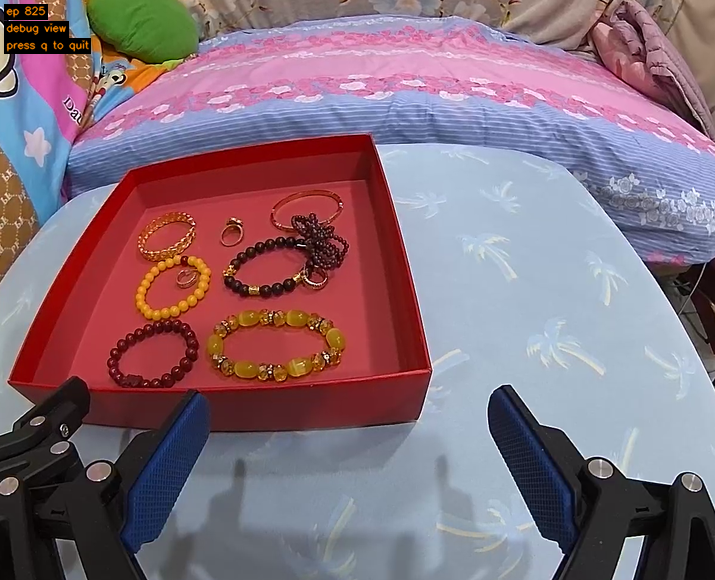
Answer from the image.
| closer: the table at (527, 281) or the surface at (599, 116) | the table at (527, 281) |
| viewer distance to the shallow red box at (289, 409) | 15.6 centimetres |
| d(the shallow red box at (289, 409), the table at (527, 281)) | 18.3 centimetres |
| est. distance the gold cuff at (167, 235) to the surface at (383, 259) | 19.4 centimetres |
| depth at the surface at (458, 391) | 19.1 centimetres |
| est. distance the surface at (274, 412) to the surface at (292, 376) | 4.2 centimetres |
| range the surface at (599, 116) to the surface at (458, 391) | 52.0 centimetres |
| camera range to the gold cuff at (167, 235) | 29.8 centimetres |
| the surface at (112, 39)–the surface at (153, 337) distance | 84.1 centimetres |
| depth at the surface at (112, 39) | 57.3 centimetres |
